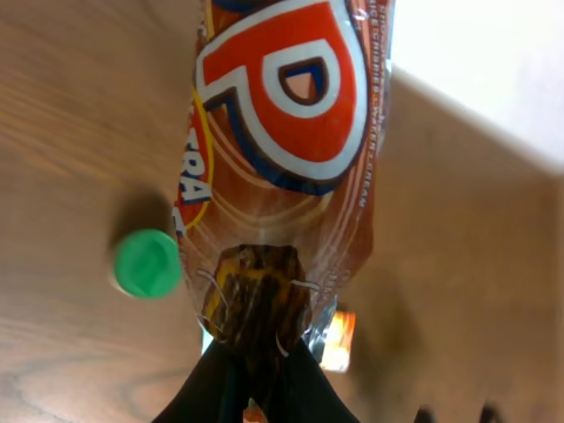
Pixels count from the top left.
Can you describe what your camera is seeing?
My gripper is holding up a shiny packet with red, white and blue lettering above a brown wooden surface, with a few blurry objects behind it.
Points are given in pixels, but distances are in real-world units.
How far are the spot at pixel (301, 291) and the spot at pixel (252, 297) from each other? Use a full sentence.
A string stretched from the spot at pixel (301, 291) to the spot at pixel (252, 297) would measure 0.010 m.
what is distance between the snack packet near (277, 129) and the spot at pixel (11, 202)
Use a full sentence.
A string stretched from the snack packet near (277, 129) to the spot at pixel (11, 202) would measure 0.405 m.
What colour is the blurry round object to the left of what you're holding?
It is green.
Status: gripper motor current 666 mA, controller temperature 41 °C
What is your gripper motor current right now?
666 mA
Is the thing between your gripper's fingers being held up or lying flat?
Held up
